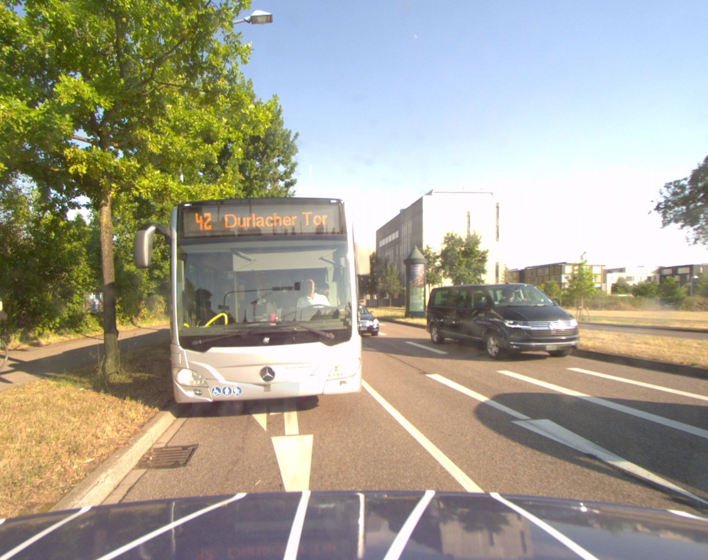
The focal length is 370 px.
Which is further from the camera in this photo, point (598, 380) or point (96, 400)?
point (598, 380)

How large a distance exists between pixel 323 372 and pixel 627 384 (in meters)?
6.18

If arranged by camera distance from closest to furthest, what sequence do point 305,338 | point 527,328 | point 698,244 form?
point 305,338 < point 527,328 < point 698,244

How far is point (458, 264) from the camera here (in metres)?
47.6

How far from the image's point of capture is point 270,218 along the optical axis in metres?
4.74

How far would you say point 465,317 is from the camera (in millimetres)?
10637

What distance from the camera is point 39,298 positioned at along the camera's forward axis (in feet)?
34.6

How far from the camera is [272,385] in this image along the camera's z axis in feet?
14.3

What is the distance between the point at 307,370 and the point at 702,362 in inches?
365

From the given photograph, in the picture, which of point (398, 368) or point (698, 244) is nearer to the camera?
point (398, 368)

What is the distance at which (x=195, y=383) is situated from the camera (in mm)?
4166

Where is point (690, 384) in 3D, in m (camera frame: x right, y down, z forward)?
(5.95, 1.91, 7.32)

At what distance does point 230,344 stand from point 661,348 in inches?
465

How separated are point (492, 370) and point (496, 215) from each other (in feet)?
265

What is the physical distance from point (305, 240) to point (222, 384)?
2.10 meters

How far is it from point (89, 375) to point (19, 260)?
19.5 ft

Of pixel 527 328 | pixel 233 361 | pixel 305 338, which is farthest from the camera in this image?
pixel 527 328

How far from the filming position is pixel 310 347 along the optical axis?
426 cm

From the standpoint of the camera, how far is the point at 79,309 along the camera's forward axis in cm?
1279

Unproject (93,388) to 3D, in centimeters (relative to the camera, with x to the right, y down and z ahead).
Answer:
(-440, 181, 552)

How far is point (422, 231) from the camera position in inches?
3182

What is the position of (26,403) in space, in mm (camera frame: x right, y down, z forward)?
(-5071, 1895, 4914)

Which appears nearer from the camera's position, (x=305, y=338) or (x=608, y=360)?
(x=305, y=338)
